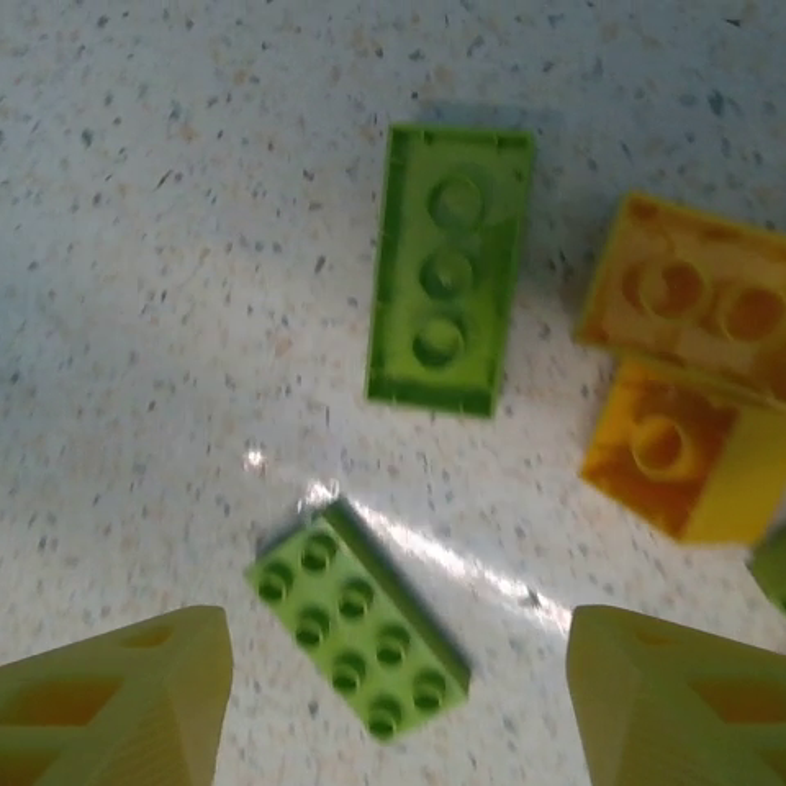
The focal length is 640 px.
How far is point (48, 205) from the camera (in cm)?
17.7
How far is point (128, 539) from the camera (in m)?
0.195
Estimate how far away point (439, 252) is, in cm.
14.6
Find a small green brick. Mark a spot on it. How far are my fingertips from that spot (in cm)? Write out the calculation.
Where the fingertips would meet: at (398, 637), depth ~ 9.3 cm
Small green brick: at (354, 631), depth ~ 17.5 cm
Ahead = object depth - fingertip depth = 17.5 - 9.3 = 8.2 cm
Right of the fingertips ~ -1.1 cm
Down from the fingertips ~ 2.9 cm
Straight-line distance = sqrt(ahead**2 + right**2 + down**2) = sqrt(8.2**2 + (-1.1)**2 + 2.9**2) = 8.8 cm
